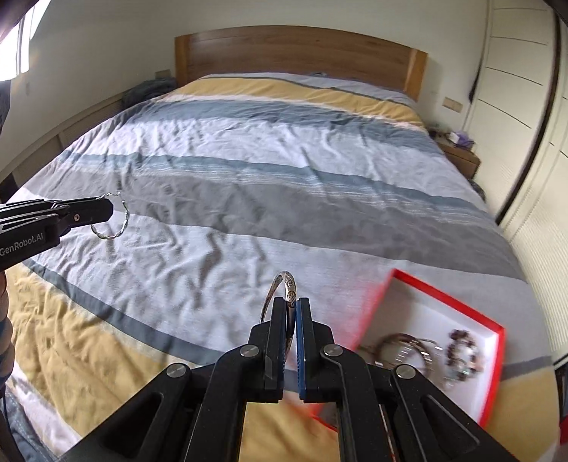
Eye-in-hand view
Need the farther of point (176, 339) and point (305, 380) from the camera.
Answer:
point (176, 339)
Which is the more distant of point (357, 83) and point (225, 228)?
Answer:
point (357, 83)
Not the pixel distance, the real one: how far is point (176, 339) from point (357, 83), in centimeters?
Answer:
154.8 cm
